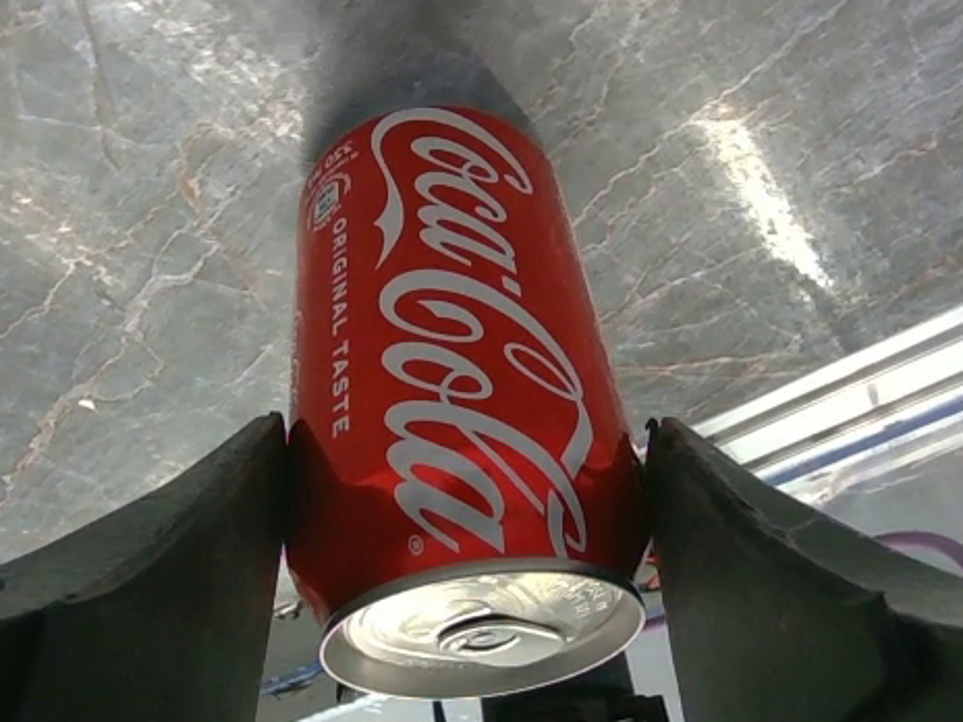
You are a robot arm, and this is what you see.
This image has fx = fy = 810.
Question: Does the red cola can at (468, 538) lie closer than 2.1 centimetres to the tips of the claw?
A: No B: Yes
Answer: A

